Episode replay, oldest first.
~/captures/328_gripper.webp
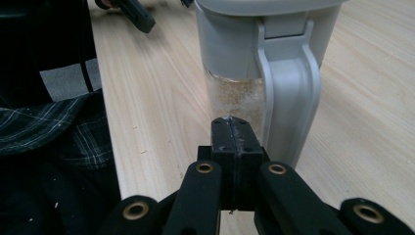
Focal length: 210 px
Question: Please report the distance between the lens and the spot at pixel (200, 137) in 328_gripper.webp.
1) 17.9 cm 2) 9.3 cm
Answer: 1

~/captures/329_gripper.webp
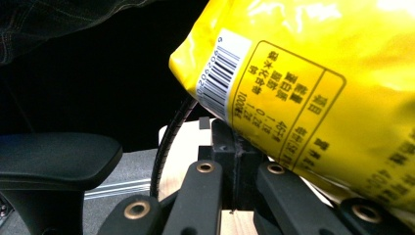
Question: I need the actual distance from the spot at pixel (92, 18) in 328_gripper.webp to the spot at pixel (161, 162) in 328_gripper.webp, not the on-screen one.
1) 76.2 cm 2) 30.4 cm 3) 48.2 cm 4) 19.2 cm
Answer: 2

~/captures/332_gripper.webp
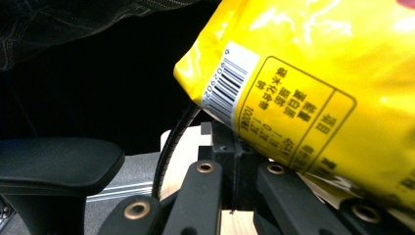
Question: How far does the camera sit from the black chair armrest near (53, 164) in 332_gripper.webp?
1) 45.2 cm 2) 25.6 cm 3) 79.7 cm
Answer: 2

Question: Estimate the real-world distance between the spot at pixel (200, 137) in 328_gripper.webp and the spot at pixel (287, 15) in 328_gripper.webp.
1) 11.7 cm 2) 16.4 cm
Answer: 1

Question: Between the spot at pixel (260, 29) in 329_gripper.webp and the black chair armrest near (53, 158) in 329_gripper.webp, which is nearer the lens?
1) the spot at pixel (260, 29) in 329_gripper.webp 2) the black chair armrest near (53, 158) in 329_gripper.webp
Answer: 1

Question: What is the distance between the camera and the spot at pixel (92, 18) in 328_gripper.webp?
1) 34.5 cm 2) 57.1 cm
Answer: 1

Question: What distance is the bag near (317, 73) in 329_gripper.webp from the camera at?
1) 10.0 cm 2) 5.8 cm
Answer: 2

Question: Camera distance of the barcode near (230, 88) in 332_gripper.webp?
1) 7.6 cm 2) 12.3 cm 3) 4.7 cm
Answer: 1

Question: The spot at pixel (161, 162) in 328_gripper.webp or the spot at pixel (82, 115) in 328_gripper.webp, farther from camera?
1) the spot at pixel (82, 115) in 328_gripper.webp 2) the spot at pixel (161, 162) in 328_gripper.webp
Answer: 1

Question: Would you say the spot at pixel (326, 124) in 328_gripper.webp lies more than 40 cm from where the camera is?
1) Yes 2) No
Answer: 2

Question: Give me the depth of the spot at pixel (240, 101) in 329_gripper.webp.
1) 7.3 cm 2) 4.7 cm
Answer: 1

